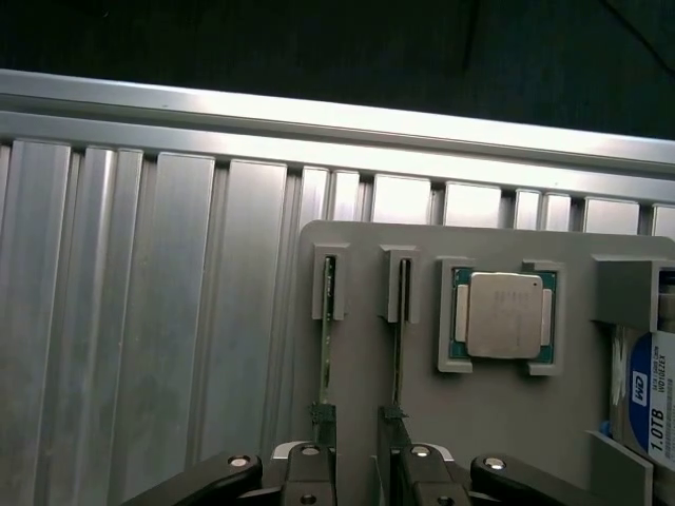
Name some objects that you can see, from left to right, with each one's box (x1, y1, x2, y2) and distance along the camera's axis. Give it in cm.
gray plastic tray: [292, 221, 675, 505], 22.1 cm
silver CPU processor: [466, 272, 543, 359], 20.7 cm

